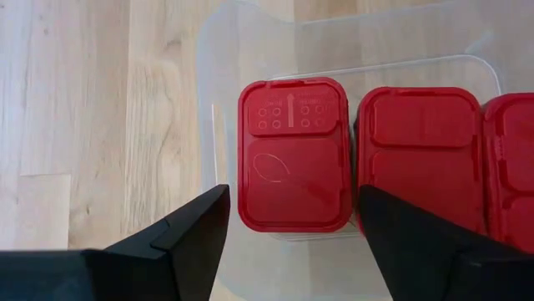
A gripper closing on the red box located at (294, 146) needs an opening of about 4.5 centimetres.
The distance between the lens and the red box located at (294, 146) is 11.0 centimetres.
